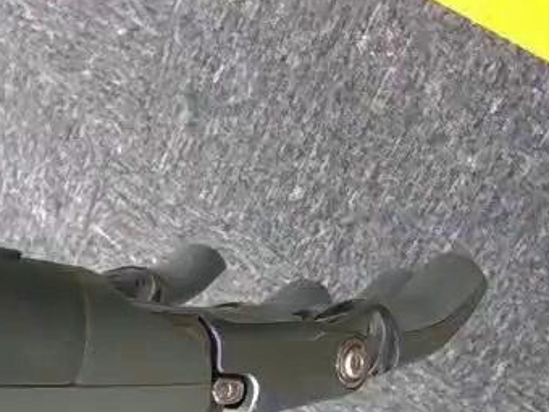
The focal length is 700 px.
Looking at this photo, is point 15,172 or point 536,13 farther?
point 15,172

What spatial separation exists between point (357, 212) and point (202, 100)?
0.218 meters

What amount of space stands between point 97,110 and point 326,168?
0.314 m

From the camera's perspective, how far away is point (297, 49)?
71.6 cm

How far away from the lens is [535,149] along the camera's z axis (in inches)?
24.63

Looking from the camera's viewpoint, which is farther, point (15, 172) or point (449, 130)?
point (15, 172)

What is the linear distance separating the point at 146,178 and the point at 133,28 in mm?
179

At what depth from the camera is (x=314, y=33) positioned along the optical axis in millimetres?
704

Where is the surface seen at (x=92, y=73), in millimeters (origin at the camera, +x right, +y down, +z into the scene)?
(-222, -162, 856)

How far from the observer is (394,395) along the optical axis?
2.496 feet

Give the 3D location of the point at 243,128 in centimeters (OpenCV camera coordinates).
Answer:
(-3.4, -8.6, 77.3)

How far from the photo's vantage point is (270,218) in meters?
0.783

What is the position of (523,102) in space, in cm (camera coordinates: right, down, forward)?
(22.4, -9.3, 62.1)

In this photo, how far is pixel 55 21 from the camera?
2.839 feet

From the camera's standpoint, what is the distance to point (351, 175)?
722 mm

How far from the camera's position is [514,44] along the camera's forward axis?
61.2 centimetres

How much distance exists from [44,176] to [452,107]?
1.832 ft

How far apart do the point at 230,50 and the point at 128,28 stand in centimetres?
14.1

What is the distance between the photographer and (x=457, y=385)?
0.720m

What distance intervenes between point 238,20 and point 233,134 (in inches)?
4.91
